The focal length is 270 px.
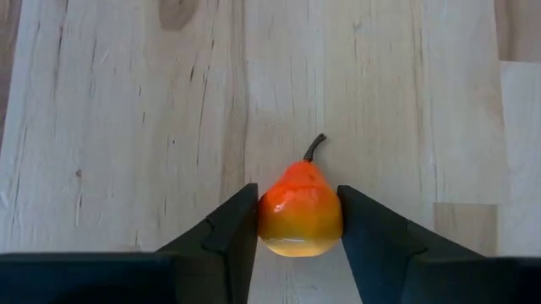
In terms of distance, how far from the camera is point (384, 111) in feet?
0.406

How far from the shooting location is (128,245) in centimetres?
10.8

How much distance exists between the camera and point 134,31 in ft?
0.388

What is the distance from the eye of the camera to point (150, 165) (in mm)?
112

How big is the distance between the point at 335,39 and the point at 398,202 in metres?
0.079

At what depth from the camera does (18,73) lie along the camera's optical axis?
0.112 metres

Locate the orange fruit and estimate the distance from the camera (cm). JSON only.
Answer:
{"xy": [301, 210], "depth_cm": 8.6}

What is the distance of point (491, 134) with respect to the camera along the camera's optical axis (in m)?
0.127

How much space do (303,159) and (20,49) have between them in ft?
0.416

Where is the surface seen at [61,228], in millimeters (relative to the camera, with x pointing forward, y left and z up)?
(106, 83, -29)

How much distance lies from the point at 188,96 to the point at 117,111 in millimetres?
30

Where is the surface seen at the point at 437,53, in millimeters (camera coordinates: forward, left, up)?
(130, -79, 48)

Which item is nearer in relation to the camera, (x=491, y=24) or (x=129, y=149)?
(x=129, y=149)

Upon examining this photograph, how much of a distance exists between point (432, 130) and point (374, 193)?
41 millimetres

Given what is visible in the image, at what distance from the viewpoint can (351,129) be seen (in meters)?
0.121

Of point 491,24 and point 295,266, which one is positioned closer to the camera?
point 295,266

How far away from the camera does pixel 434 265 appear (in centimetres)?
5.1
